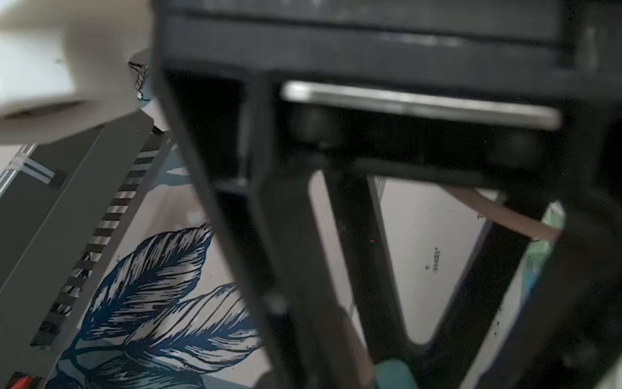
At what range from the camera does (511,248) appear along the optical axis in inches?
3.86

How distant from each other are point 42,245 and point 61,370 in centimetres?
20.5

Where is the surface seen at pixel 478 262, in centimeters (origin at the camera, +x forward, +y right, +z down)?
(10.1, 4.0, 1.5)

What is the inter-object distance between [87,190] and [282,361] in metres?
0.374

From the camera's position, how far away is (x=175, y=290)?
0.579m

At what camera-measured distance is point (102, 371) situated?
532 mm

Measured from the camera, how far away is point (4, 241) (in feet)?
1.489

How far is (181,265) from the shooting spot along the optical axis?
1.928 ft

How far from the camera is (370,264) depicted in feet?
0.356

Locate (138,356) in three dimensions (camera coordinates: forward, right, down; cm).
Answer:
(55.0, -18.5, 16.5)

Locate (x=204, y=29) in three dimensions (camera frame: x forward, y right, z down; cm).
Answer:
(4.4, -1.0, -1.5)

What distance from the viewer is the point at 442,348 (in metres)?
0.105

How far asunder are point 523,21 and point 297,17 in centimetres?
2.2

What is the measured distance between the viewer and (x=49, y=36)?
0.090 meters

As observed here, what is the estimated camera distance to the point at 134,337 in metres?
0.551

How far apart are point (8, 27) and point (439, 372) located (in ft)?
0.362
